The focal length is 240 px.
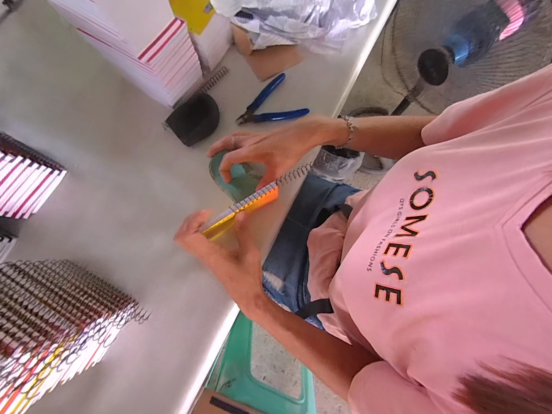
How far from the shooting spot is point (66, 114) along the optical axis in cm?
40.4

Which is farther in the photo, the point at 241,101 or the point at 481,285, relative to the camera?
the point at 241,101

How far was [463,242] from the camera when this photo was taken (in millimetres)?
183

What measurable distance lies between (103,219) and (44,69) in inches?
11.89

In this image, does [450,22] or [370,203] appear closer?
[370,203]

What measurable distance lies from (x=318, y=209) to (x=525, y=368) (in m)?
0.399

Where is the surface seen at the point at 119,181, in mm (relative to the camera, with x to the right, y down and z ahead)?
(-260, -42, 392)

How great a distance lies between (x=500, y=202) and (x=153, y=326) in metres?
0.425

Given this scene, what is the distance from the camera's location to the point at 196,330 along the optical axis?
35.5 centimetres

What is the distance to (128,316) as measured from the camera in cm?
31.6

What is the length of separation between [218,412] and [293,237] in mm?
380

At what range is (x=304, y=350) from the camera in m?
0.304

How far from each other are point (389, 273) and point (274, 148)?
0.676ft

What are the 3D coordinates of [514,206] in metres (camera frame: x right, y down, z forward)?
(0.169, 0.000, 0.167)

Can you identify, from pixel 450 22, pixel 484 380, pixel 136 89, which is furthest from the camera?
pixel 450 22

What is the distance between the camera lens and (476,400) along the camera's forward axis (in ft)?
0.494

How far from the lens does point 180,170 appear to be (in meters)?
0.396

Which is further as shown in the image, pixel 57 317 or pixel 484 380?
pixel 57 317

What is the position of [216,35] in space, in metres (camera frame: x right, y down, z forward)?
(-0.097, -0.280, 0.383)

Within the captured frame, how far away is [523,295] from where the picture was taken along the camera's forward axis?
0.144m

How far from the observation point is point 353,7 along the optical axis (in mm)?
377

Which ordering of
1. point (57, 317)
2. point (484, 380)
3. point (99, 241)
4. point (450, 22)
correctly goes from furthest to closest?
point (450, 22) → point (99, 241) → point (57, 317) → point (484, 380)

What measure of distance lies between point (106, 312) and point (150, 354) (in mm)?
101
